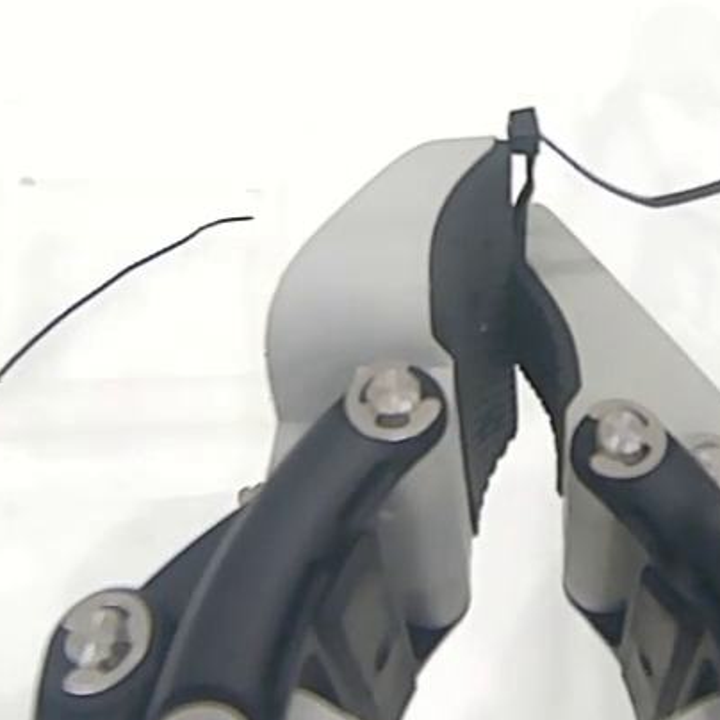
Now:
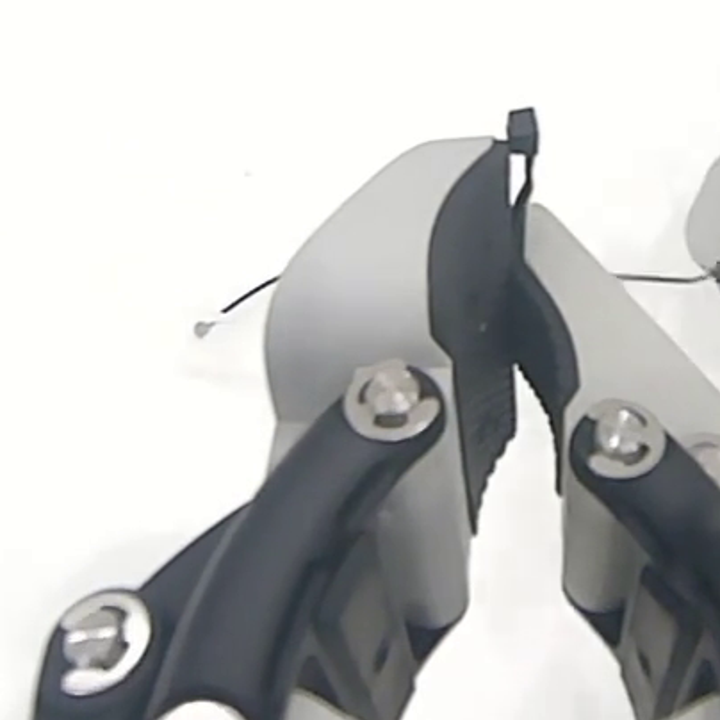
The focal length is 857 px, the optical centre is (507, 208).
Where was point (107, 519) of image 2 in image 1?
out of view
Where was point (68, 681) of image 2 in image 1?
on the gripper
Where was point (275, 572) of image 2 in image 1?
on the gripper
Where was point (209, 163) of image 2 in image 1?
out of view
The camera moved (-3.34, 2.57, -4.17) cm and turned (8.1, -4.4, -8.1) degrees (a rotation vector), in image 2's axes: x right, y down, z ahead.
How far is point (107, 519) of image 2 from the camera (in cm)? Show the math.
Same point in image 1: out of view, so can't triangulate
Depth ≈ 25.5 cm
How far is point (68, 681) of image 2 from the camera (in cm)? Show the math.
Same point in image 1: it moves with the camera, so can't triangulate
Depth ≈ 7.1 cm
